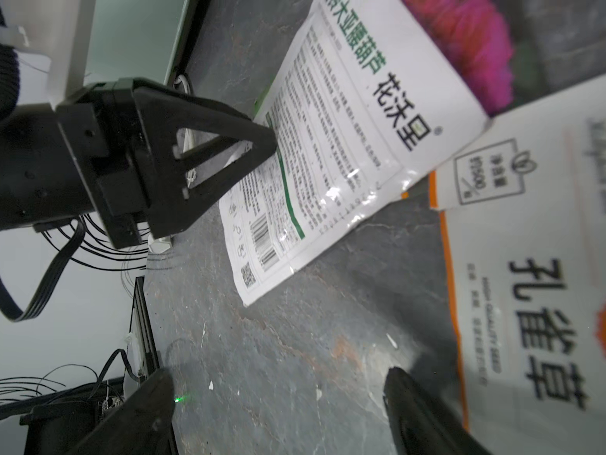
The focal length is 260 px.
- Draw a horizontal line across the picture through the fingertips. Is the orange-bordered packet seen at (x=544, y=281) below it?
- no
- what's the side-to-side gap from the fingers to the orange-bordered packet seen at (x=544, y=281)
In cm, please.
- right by 6.9 cm
